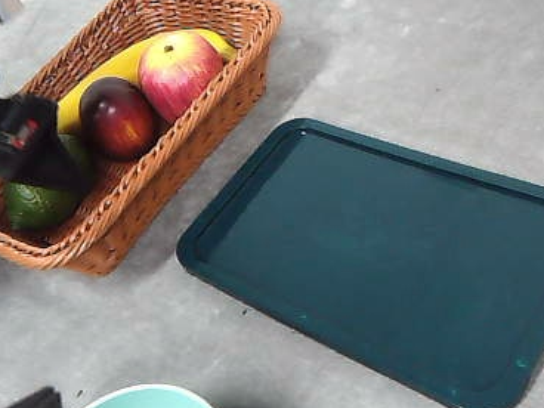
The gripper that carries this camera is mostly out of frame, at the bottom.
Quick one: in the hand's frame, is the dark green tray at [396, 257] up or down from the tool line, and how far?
Down: 0.095 metres
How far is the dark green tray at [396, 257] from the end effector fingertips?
0.325 metres
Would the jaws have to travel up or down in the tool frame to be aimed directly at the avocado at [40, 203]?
Down
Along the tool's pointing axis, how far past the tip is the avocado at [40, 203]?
0.379 metres
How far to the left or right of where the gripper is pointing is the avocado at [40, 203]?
Left: 0.201 metres
